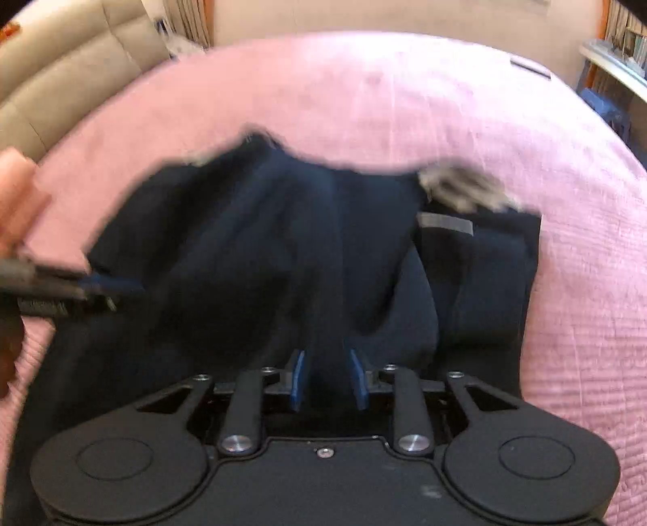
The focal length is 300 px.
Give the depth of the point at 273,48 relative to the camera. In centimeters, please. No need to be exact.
82 cm
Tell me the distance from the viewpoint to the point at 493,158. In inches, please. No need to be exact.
14 in
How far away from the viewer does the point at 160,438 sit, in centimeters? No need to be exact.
5 cm
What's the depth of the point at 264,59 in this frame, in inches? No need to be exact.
29 in
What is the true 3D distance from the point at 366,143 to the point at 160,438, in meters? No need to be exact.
0.42 m
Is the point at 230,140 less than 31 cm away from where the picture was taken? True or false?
False
